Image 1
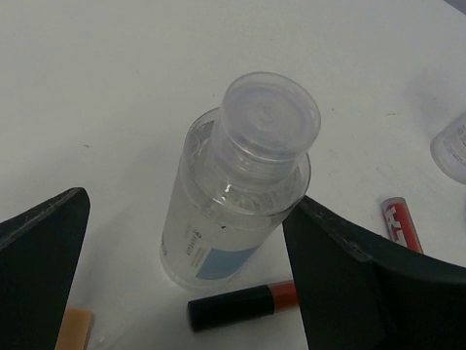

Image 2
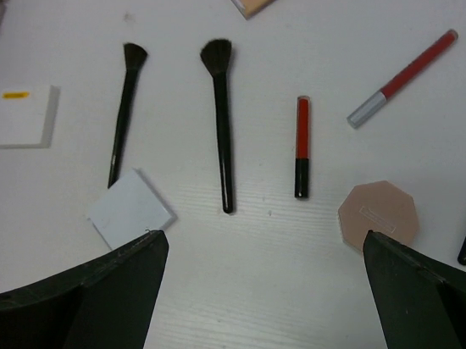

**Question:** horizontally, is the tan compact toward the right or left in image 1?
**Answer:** left

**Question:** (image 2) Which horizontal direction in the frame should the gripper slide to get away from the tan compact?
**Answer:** left

